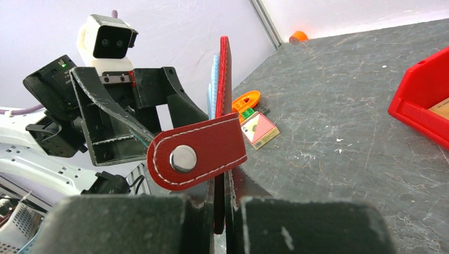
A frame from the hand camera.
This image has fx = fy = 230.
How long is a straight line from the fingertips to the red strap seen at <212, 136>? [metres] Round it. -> Roughly 0.06 m.
